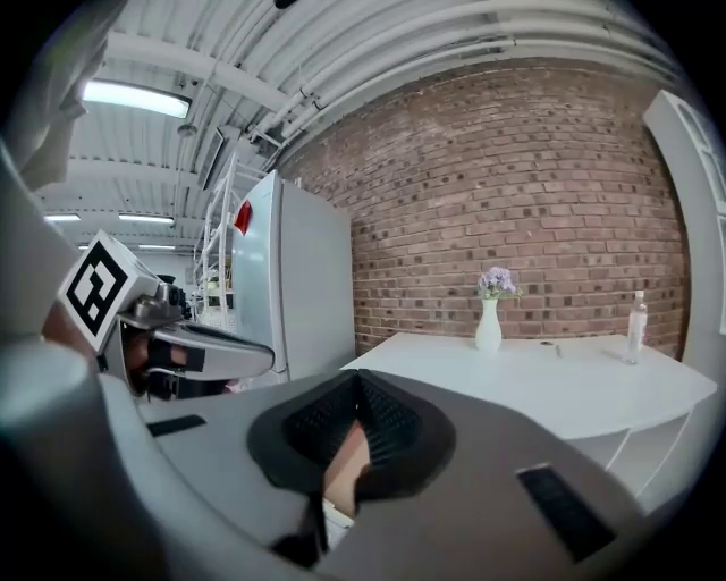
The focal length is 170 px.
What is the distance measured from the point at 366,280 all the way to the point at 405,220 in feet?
1.389

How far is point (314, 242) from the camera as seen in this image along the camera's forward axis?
800 mm

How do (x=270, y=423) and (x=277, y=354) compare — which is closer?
(x=270, y=423)

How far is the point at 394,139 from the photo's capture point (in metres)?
0.910

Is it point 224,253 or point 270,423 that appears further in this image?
point 224,253

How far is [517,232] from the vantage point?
23.38 inches

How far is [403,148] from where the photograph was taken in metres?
0.881

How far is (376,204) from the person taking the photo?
101.4cm

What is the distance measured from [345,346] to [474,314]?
71.4 cm

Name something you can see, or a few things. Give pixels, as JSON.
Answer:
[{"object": "desk", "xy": [545, 380]}]

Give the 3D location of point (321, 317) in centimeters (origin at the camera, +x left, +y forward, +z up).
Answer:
(19.0, 83.1, -14.0)

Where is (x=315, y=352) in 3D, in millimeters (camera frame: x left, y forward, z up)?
(213, 787, -306)

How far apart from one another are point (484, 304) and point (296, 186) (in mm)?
940

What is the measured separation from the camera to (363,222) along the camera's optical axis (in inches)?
42.18

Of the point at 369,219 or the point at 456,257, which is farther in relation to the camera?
the point at 369,219

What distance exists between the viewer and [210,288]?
48.51 inches

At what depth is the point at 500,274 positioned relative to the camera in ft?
1.645

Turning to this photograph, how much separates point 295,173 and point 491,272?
6.237 ft
